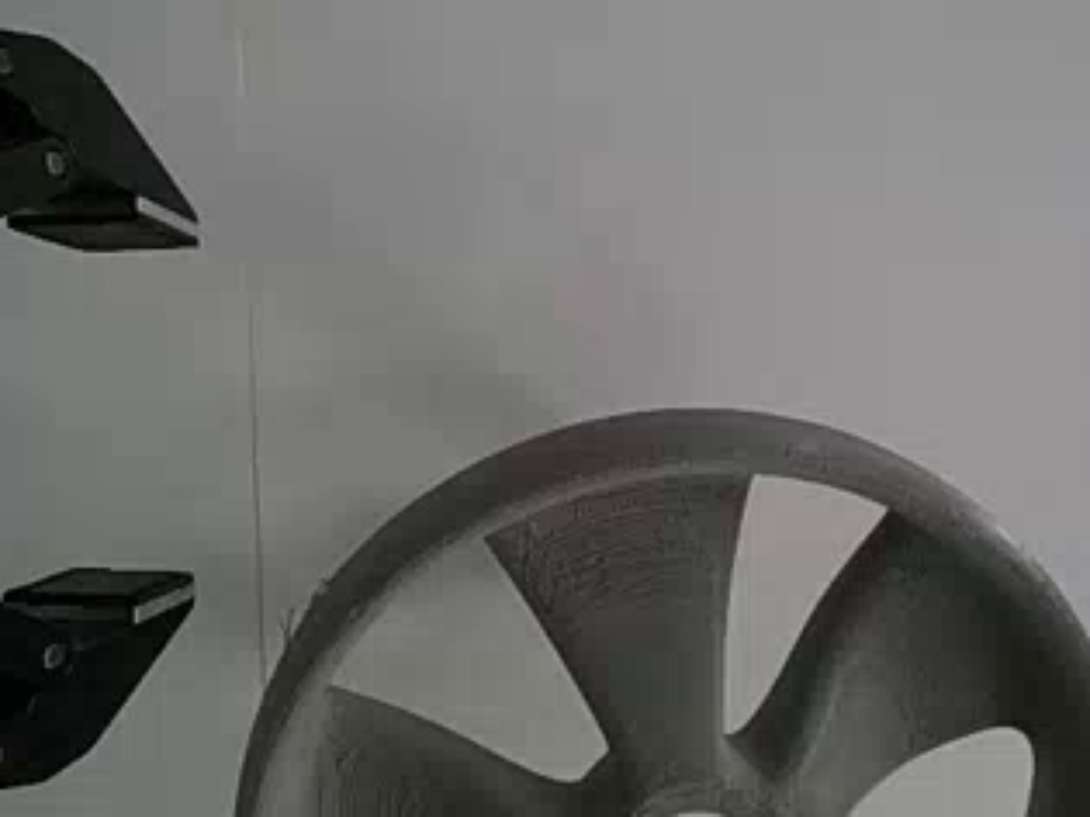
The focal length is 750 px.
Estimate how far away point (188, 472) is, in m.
0.423
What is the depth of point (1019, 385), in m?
0.431
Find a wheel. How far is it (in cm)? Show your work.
Location: (942, 652)
Edge pixels: (306, 614), (1070, 614)
Size in the image = 1070 - 306 = 764 px
Physical size ≈ 24.1 cm
Distance from the camera = focal length × physical size / size in the image = 750 × 24.1 / 764 = 23.7 cm
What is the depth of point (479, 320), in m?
0.412
